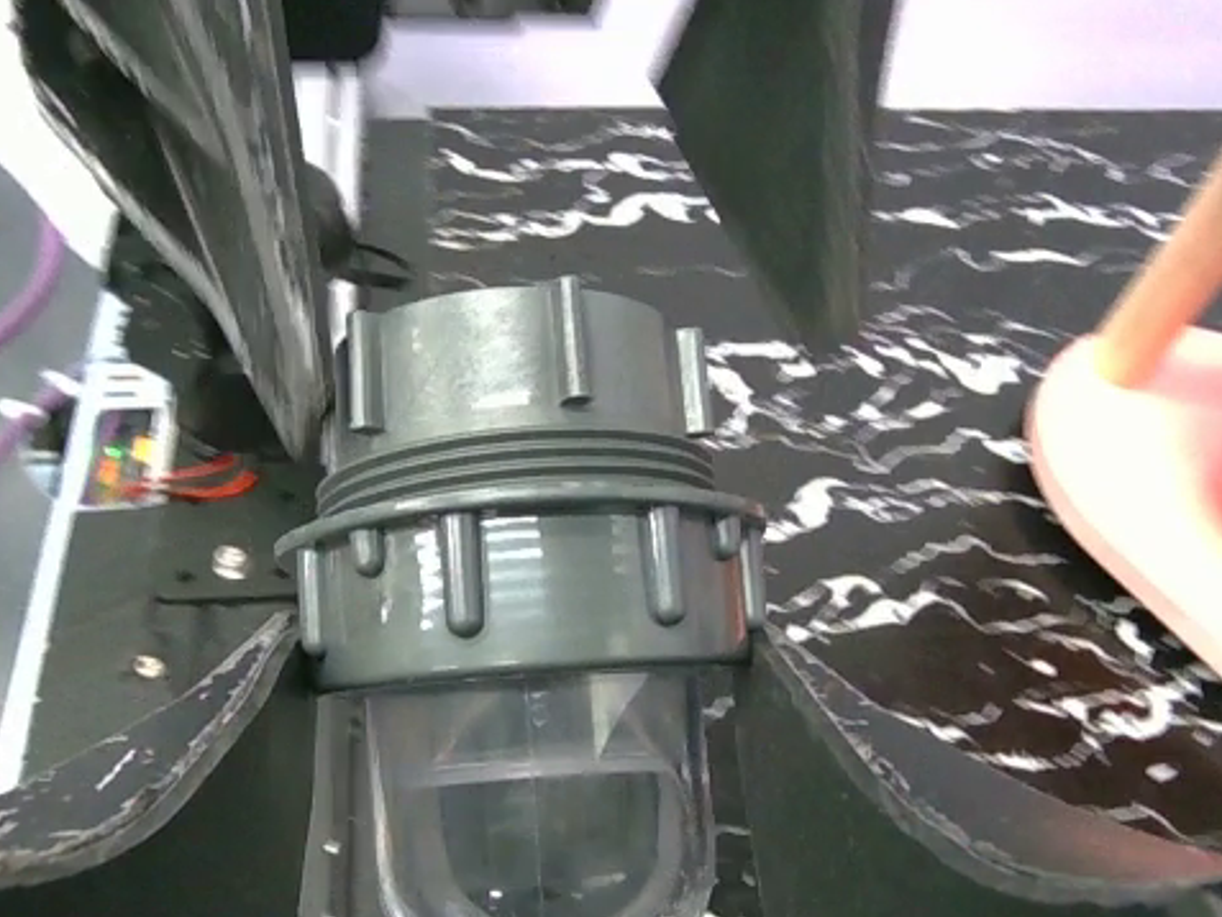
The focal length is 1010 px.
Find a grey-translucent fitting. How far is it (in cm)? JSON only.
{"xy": [526, 516], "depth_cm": 11.4}
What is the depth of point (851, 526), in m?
0.469
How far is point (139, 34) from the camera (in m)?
0.134
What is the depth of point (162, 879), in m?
0.082
